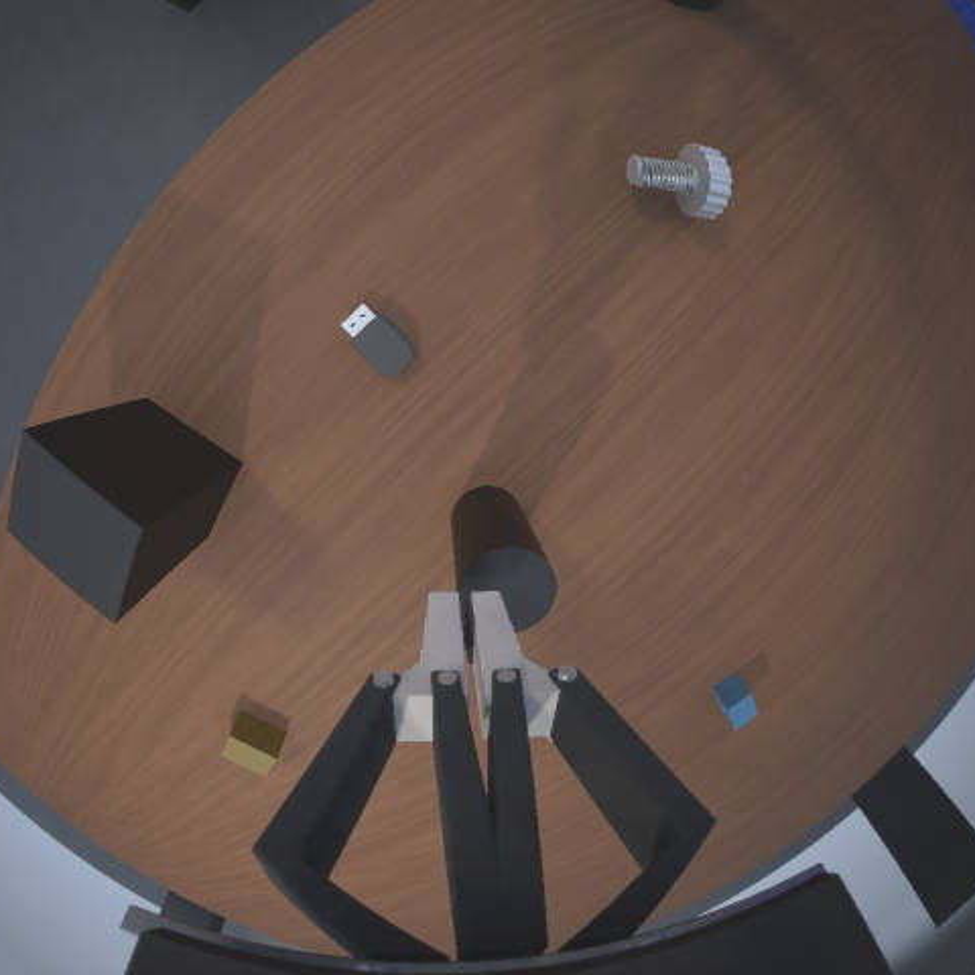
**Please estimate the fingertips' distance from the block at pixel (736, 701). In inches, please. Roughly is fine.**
10 in

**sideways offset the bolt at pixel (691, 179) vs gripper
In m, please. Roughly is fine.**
right 0.11 m

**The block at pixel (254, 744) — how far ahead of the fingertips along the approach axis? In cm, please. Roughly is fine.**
7 cm

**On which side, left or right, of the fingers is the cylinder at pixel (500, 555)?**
right

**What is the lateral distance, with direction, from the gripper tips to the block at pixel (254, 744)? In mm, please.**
left 128 mm

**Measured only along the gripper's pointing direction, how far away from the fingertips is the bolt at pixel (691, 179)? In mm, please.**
62 mm

